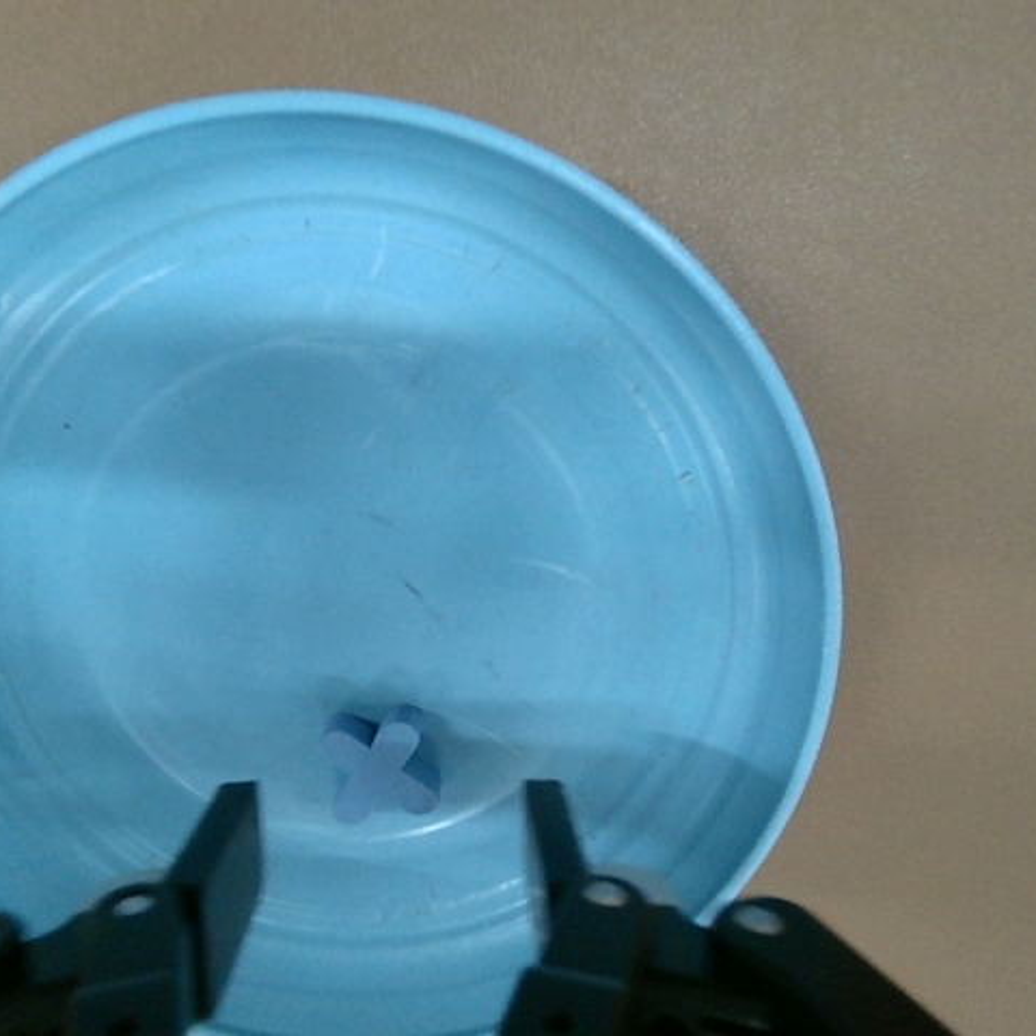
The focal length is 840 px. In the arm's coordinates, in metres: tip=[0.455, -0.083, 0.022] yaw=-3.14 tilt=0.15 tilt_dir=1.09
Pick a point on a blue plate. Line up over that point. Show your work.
Blue plate: pixel (283, 411)
Spot straight below the gripper: (401, 769)
Offset right in the image ≈ -0.023 m
Offset up in the image ≈ 0.078 m
Image right, in the arm's axes = (cos(yaw), sin(yaw)) = (cos(-3.14), sin(-3.14)) = (-1.000, -0.002)
Image up, in the arm's axes = (-sin(yaw), cos(yaw)) = (0.002, -1.000)
Move = offset right × image right + offset up × image up = -0.023 × (-1.000, -0.002) + 0.078 × (0.002, -1.000) = (0.023, -0.078) m
Target = tip + move = (0.455, -0.083) + (0.023, -0.078) = (0.478, -0.161) m
Length of the move = √(0.023² + (-0.078)²) = 0.081 m
Lined up to begin with (within 0.02 m)? 0.081 ≥ 0.02, so no
